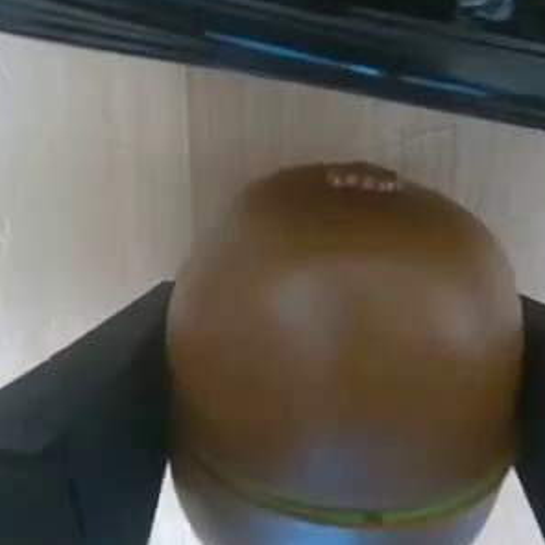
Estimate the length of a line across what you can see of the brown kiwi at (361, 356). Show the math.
True span ≈ 4.9 cm
Opposite edges: (167, 356), (521, 356)
Span in pixels = 521 − 167 = 354 px
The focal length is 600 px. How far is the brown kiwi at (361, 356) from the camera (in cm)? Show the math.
Depth = focal length × true span / span in pixels = 600 × 4.9 / 354 = 8.3 cm
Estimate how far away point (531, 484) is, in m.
0.084
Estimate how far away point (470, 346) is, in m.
0.078
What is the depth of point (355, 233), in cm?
7.9
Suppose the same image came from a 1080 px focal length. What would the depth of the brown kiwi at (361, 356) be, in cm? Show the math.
Depth = focal length × true span / span in pixels = 1080 × 4.9 / 354 = 14.9 cm
